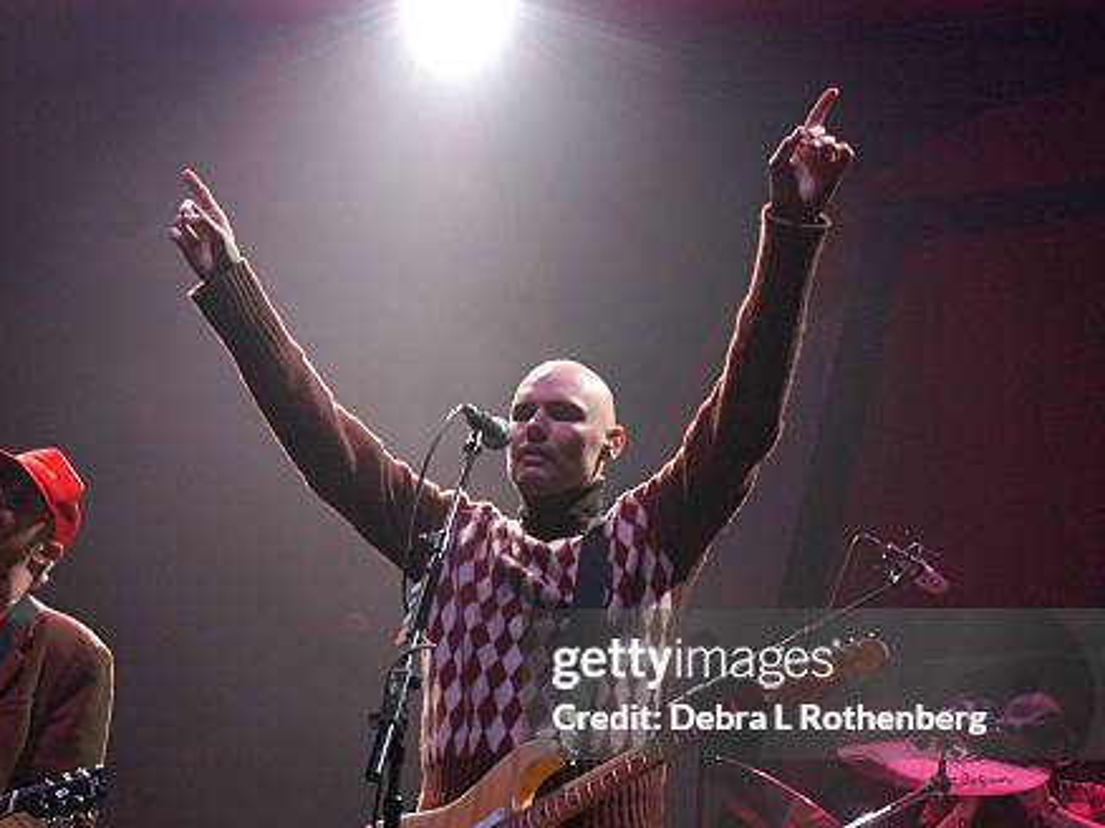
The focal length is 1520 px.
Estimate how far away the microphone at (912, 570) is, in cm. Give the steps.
Opposite edges: (881, 559), (949, 580)
Actual size across the line of sight ≈ 23.0 cm
Size in the image = √((949 - 881)² + (580 - 559)²) = 71 px
Distance = focal length × actual size / size in the image = 1520 × 23.0 / 71 = 492.4 cm
